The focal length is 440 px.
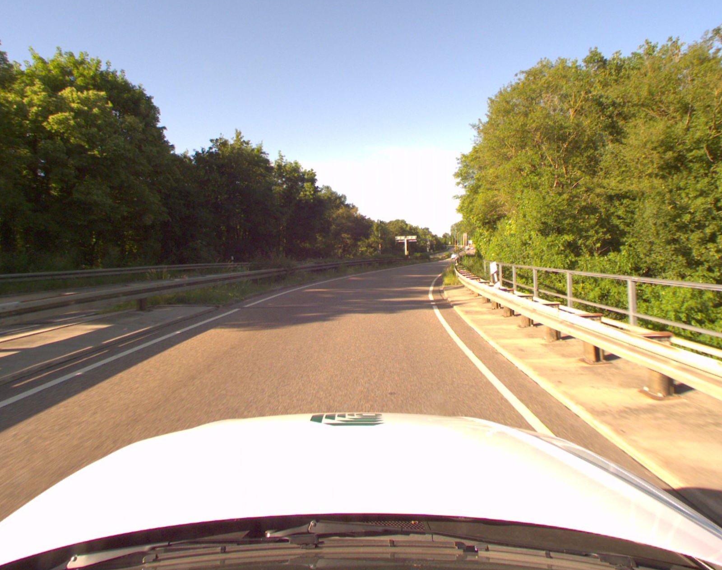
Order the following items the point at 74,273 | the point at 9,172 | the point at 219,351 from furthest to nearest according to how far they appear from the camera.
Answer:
1. the point at 74,273
2. the point at 9,172
3. the point at 219,351

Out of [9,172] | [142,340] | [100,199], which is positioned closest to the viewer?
[142,340]

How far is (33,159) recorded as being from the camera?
1938cm

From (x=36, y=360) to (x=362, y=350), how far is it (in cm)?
436

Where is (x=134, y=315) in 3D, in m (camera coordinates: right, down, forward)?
(-4.89, 0.63, 9.25)

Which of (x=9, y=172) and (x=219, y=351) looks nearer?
(x=219, y=351)

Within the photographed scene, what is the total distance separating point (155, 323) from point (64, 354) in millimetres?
2506

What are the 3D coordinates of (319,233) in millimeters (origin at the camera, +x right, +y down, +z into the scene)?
(-5705, -6849, 57513)

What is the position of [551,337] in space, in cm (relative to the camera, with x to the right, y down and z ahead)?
(299, 80, 721)

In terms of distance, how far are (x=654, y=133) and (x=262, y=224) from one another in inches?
1247

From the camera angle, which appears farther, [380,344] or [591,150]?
[591,150]

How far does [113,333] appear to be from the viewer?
7.22 meters

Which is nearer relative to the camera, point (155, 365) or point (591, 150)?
point (155, 365)

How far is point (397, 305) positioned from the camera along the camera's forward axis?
40.7ft

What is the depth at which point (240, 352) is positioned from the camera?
647 cm

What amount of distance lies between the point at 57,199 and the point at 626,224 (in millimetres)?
28081

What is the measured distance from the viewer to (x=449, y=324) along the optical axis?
30.7 feet

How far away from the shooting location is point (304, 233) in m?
48.5

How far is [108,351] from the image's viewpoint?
20.9 feet

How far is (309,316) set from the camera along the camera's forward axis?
1004 centimetres

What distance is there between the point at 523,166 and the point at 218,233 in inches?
1038

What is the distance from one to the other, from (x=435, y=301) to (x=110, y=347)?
9.57m

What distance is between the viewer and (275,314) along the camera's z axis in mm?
10344
